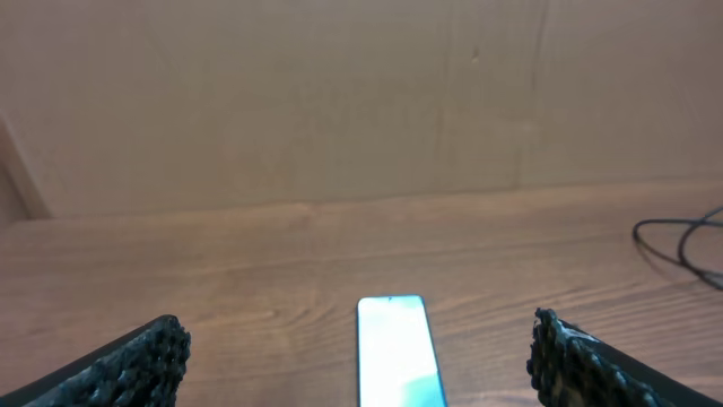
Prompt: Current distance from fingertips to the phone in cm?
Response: 28.9cm

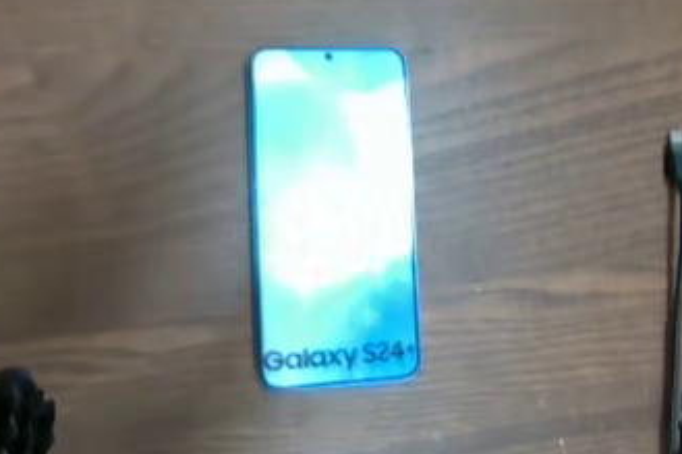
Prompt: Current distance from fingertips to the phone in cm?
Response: 22.1cm

